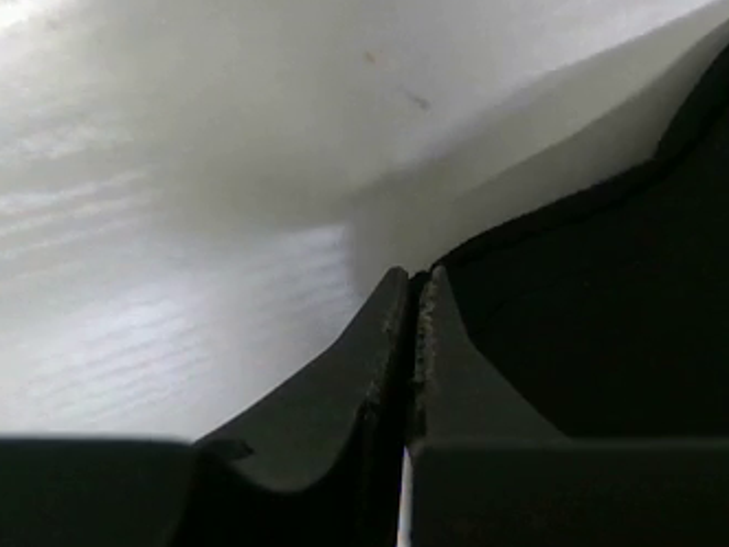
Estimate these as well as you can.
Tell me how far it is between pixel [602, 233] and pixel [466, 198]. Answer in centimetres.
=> 2.9 centimetres
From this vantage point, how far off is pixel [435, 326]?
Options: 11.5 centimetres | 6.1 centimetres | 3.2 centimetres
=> 11.5 centimetres
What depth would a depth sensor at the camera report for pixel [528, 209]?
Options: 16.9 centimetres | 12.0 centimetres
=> 16.9 centimetres
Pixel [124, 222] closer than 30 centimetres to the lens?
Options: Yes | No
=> Yes
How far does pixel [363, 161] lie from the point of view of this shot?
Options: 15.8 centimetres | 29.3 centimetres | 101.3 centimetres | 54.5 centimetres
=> 15.8 centimetres
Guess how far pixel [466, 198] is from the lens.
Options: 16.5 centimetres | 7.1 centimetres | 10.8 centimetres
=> 16.5 centimetres
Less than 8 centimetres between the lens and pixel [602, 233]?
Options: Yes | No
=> No
